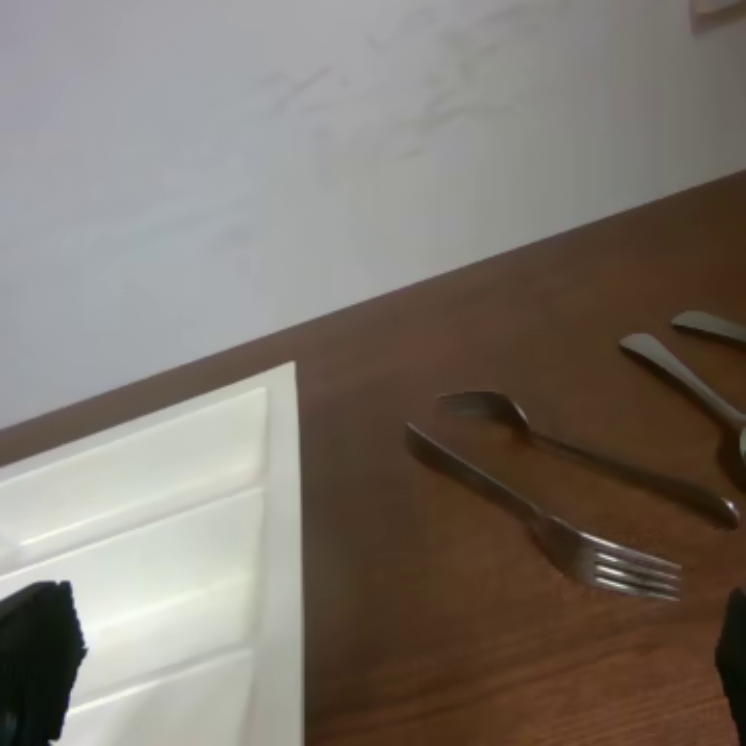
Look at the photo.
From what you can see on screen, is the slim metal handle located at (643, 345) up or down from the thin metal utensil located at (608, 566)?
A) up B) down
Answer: A
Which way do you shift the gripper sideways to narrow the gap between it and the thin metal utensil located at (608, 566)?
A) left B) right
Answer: B
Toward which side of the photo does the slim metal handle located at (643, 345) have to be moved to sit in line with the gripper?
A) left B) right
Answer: A
